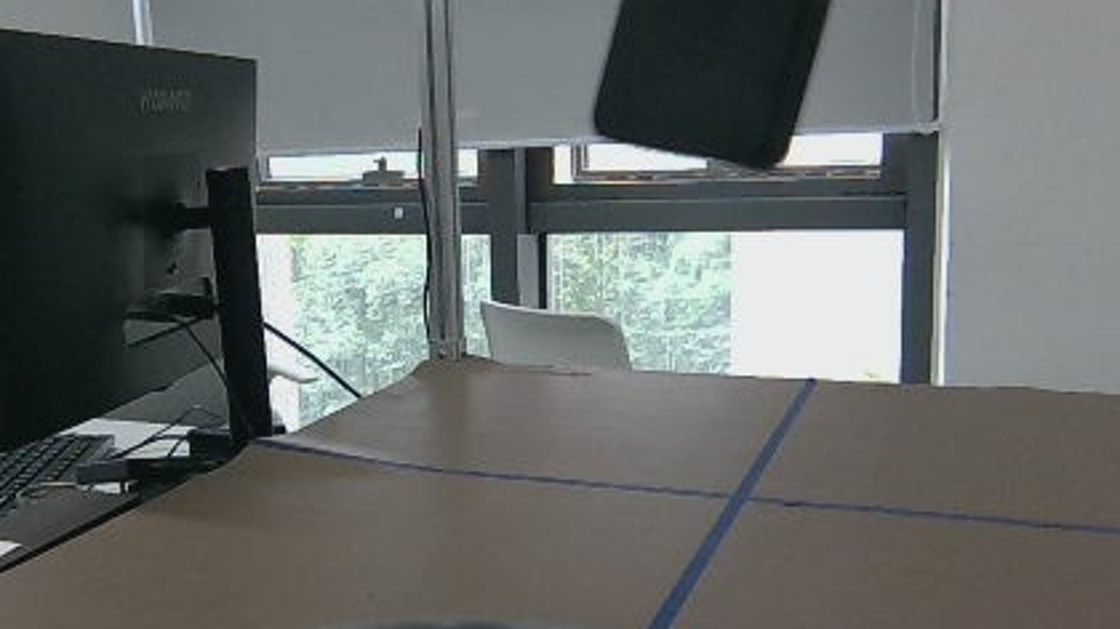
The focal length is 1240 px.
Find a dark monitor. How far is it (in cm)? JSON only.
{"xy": [118, 150], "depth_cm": 106.0}
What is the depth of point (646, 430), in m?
1.039
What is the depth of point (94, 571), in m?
0.767
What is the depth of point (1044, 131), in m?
2.090
